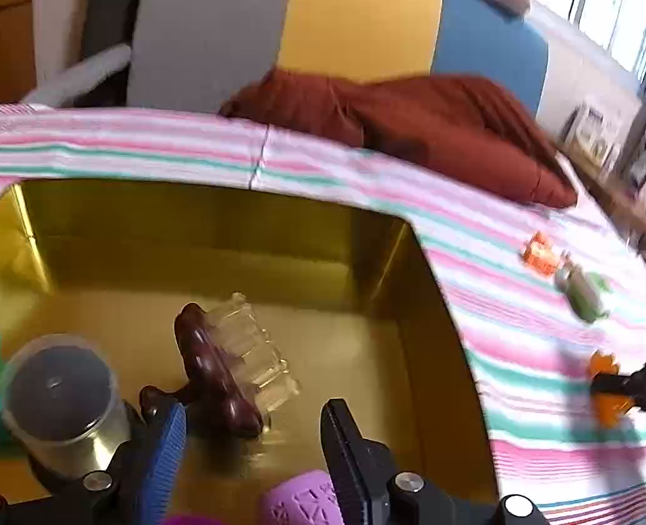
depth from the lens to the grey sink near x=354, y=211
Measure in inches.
This photo doesn't show any grey sink.
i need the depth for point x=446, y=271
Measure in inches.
12.3 inches
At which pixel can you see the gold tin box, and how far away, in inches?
x=199, y=233, 9.6 inches
